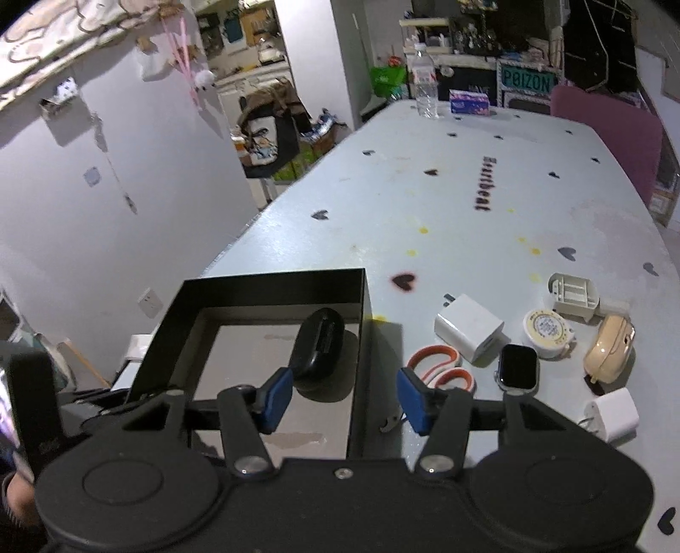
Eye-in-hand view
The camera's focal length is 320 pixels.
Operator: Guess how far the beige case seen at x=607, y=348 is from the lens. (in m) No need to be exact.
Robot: ~0.20 m
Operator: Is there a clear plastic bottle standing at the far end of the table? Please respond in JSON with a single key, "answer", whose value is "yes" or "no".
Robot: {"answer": "yes"}
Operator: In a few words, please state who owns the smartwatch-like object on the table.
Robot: The photo cannot show that.
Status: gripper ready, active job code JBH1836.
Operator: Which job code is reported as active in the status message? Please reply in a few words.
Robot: Job code JBH1836
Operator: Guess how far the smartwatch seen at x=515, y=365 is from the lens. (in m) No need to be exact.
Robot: ~0.24 m
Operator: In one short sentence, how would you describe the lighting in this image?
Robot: The scene is lit by fairly dim, uneven indoor light.
